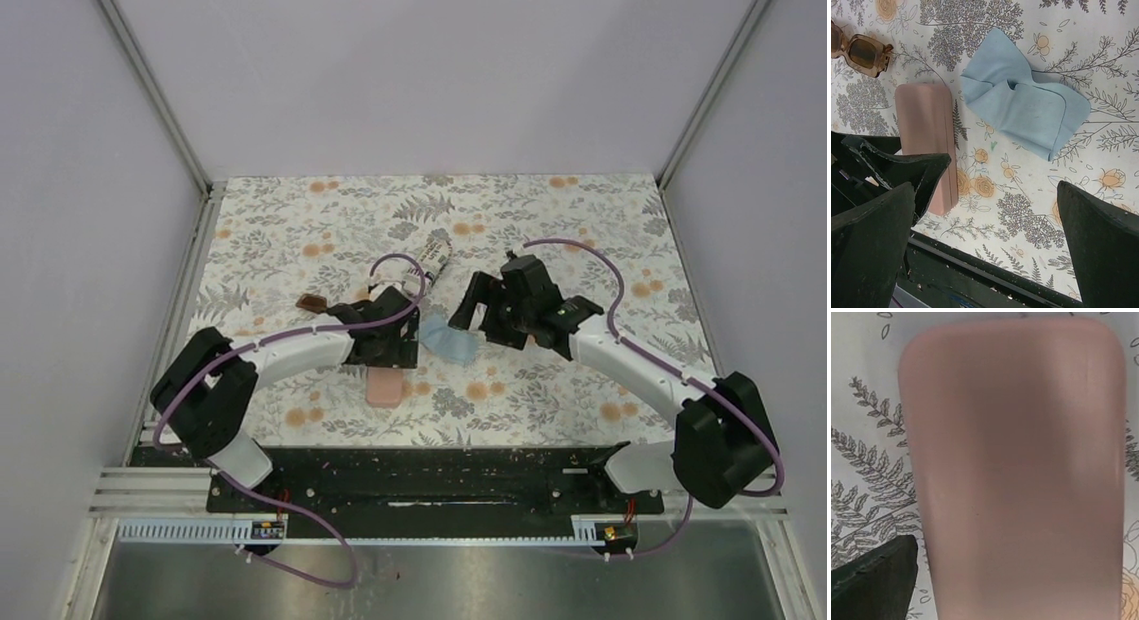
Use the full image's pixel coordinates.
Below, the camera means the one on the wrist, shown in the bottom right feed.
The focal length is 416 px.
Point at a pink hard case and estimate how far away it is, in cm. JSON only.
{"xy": [1013, 520], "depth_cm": 13.6}
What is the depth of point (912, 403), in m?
0.122
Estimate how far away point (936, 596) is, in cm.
15.0
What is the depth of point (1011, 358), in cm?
11.8
